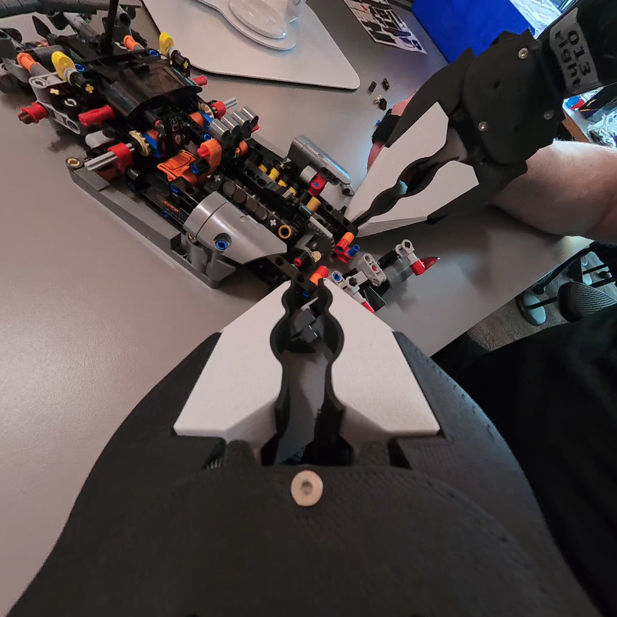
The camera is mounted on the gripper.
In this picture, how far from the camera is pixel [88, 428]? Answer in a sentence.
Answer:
I'd say 114 mm.
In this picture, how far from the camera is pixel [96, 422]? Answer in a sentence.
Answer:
I'd say 116 mm.
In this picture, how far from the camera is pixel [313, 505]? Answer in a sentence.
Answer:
I'd say 47 mm.
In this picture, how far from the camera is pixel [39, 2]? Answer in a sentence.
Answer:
I'd say 144 mm.
